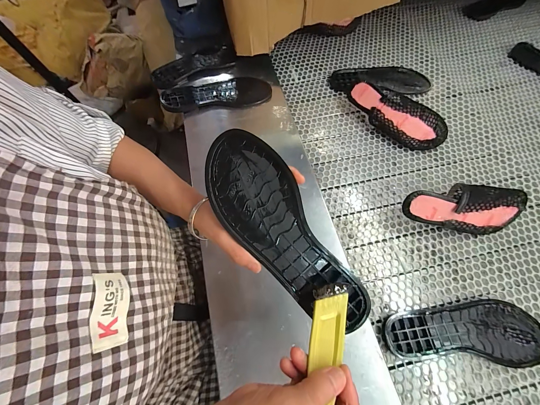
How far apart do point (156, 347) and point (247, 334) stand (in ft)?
0.545

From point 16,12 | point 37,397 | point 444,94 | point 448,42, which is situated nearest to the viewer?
point 37,397

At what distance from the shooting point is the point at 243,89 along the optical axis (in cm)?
60.6

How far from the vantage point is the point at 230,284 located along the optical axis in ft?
1.334

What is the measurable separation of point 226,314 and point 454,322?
0.369m

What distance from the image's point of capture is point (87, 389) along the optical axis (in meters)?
0.178

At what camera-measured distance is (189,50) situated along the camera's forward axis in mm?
658

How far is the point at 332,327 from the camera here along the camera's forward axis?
23.4 centimetres

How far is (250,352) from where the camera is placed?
1.192 ft

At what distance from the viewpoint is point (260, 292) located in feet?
1.325

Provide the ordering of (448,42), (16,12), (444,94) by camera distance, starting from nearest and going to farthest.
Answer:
(444,94), (448,42), (16,12)

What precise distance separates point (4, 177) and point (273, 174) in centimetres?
21.5

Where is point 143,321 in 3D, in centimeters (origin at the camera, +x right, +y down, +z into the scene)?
(-12.2, 11.5, 23.4)

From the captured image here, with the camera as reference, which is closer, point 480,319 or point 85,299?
point 85,299

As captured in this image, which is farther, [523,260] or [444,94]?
[444,94]

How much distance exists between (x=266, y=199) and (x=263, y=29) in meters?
0.479

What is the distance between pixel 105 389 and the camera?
18.7 centimetres

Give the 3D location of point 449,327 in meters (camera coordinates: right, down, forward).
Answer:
(0.290, 0.201, 0.391)

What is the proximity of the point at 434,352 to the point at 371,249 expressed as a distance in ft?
0.586

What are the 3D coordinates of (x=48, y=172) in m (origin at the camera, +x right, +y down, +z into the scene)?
(-0.182, -0.025, 0.199)

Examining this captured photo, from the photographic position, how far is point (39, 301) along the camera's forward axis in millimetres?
173

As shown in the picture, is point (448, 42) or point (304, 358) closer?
point (304, 358)
